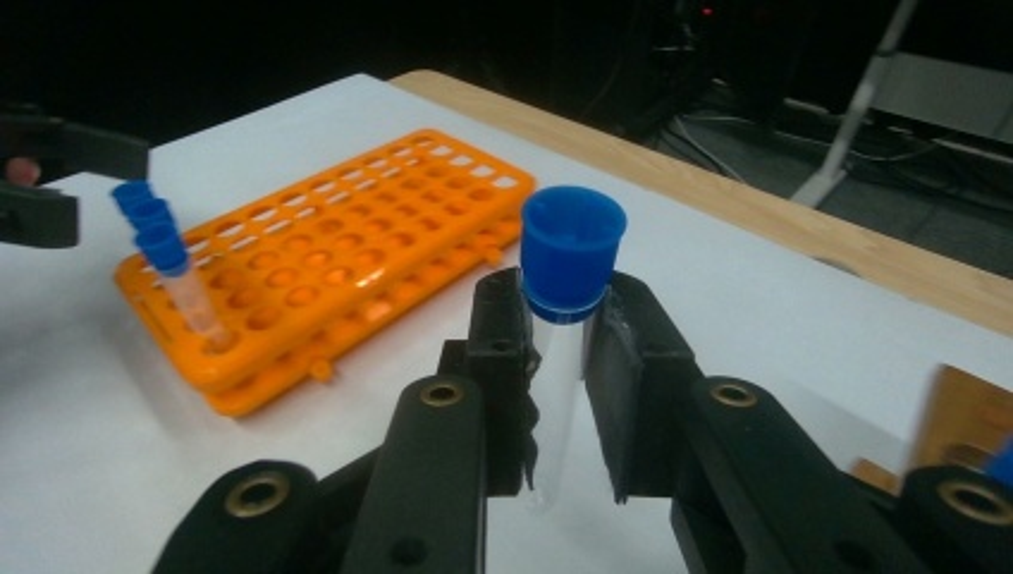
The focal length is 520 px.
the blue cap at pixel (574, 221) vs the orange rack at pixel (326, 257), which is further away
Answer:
the orange rack
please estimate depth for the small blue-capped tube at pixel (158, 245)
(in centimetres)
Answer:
20 cm
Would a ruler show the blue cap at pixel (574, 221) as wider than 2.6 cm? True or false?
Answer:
false
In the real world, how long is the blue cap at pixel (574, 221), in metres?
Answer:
0.02 m
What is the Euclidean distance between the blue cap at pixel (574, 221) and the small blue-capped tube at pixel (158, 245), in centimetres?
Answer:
20 cm
